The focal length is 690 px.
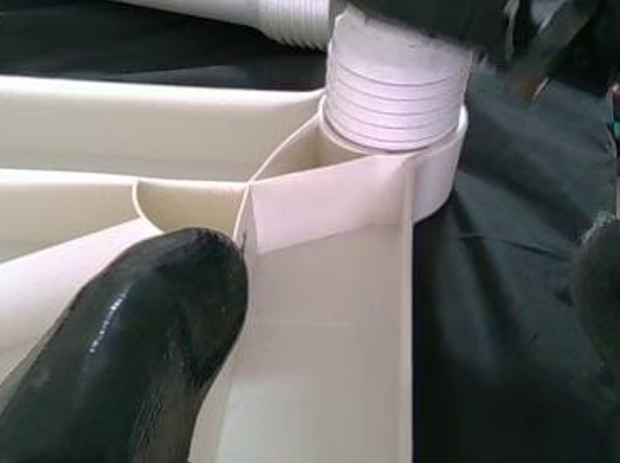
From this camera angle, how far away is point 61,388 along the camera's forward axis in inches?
2.52

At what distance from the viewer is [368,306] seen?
24.1 centimetres

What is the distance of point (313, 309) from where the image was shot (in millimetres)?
240

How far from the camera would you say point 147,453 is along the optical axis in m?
0.067

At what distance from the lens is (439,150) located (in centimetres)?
25.7

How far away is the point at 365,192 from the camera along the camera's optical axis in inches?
10.16

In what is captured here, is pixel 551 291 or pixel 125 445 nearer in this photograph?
pixel 125 445

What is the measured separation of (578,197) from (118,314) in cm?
26.4

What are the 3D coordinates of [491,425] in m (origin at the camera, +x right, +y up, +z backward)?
(0.061, -0.065, -0.225)

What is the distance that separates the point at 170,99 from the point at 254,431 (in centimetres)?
14.9

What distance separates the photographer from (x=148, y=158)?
0.992 ft

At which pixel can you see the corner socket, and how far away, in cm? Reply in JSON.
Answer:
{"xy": [394, 143], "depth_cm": 25.1}

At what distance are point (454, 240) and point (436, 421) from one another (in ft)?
0.274

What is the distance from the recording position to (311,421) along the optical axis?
20.8 cm

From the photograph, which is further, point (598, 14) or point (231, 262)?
point (598, 14)

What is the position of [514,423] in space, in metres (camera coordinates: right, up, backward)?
(0.068, -0.064, -0.224)

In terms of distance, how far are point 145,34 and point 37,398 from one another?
36.0cm

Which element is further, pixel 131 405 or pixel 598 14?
pixel 598 14
